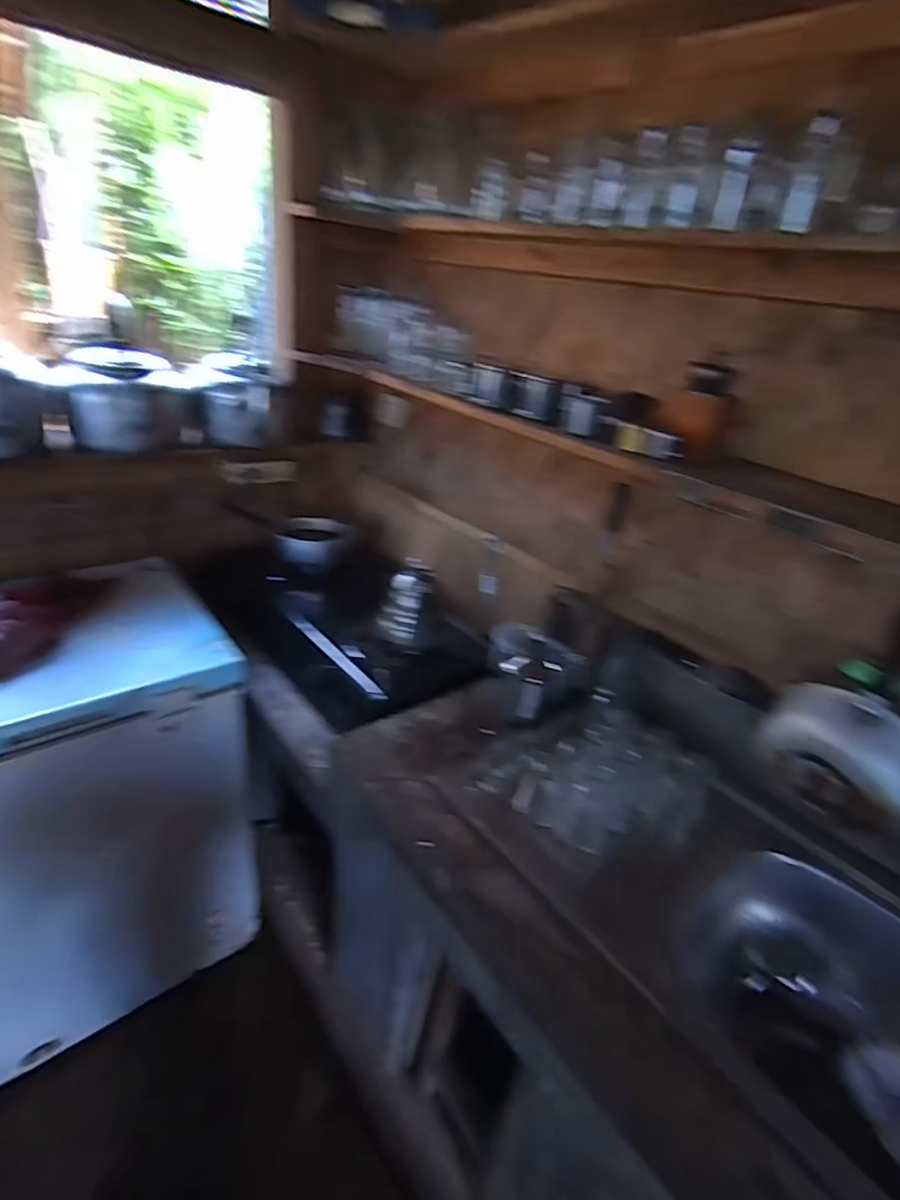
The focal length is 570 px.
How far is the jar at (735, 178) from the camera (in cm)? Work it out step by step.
Edges: (747, 136), (719, 230)
Physical size ≈ 13.5 cm
Apparent size = √((747 - 719)² + (230 - 136)²) = 98 px
Depth = focal length · physical size / apparent size = 570 · 13.5 / 98 = 78.5 cm
